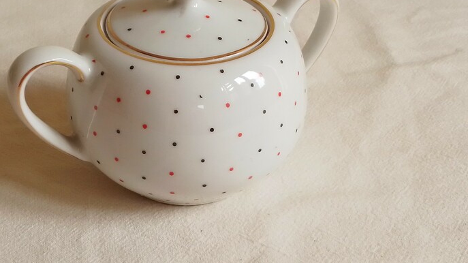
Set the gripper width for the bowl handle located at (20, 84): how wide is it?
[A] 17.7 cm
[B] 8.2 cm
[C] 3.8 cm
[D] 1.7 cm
[C] 3.8 cm
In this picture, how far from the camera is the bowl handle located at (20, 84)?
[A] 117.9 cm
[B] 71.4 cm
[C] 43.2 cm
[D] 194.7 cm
[C] 43.2 cm
